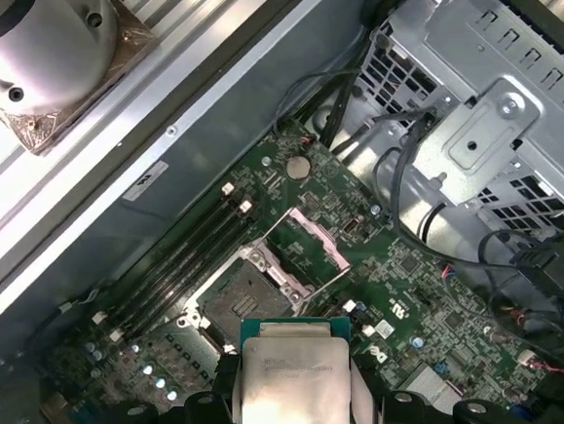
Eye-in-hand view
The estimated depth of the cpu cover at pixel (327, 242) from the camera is 0.321 m.
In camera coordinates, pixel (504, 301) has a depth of 0.323 m.
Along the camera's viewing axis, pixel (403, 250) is 0.325 m out.
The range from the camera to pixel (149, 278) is 0.320 m.
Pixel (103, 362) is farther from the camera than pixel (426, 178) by 0.065 m.
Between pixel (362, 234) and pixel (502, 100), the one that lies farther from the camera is pixel (362, 234).
